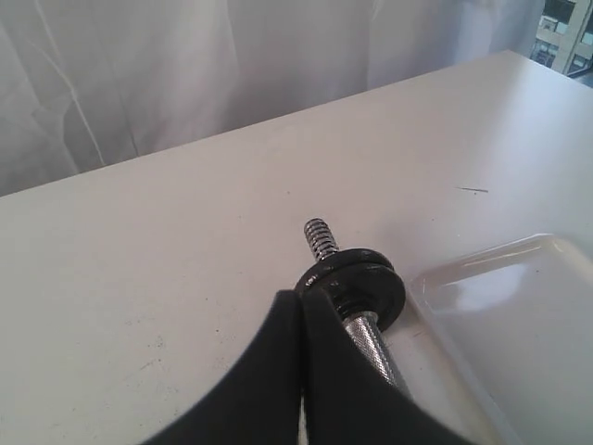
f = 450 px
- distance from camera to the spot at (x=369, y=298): 14.2 inches.
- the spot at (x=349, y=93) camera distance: 30.4 inches.
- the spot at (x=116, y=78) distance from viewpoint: 23.7 inches.
